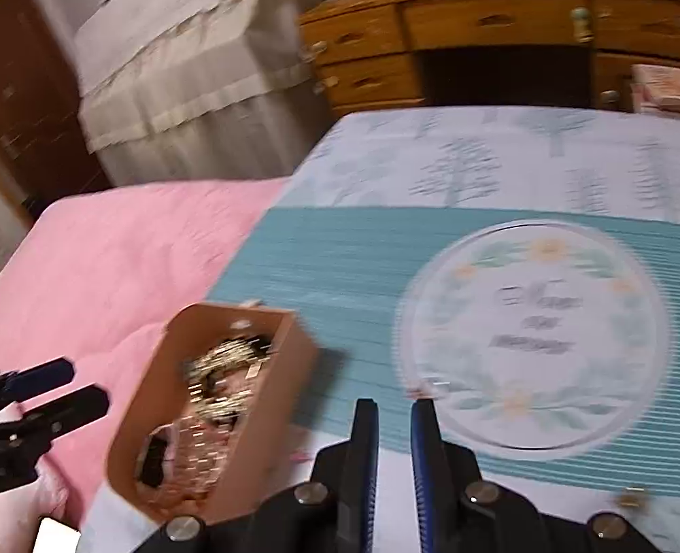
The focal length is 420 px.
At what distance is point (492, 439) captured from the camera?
0.229 m

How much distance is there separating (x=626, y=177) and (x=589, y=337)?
0.192 meters

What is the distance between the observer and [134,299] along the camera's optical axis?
2.438 ft

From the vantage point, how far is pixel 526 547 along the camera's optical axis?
0.182 feet

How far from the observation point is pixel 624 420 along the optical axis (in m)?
0.198

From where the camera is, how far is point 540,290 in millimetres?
285

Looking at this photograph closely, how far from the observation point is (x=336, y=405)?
289 mm

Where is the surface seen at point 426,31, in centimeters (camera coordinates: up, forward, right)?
(66.7, 96.8, 21.2)

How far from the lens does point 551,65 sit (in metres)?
0.913

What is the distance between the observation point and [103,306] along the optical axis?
2.560 ft

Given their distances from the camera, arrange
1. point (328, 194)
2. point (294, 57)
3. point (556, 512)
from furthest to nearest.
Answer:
point (294, 57)
point (328, 194)
point (556, 512)

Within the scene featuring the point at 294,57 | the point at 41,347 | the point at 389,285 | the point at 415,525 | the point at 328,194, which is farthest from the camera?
the point at 294,57

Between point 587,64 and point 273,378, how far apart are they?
1099 millimetres

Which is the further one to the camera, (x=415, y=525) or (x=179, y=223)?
(x=179, y=223)

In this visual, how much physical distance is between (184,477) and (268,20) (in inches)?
52.64

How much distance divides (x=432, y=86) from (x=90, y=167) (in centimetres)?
278.9

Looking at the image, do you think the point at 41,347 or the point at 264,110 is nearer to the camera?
the point at 41,347

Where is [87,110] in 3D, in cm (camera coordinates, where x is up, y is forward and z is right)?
(91.7, 185.2, -141.1)

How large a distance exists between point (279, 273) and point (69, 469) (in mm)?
511

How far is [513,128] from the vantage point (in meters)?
0.436

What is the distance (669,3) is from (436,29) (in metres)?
0.612

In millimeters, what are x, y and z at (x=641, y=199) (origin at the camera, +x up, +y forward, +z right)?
(75, 300, 269)
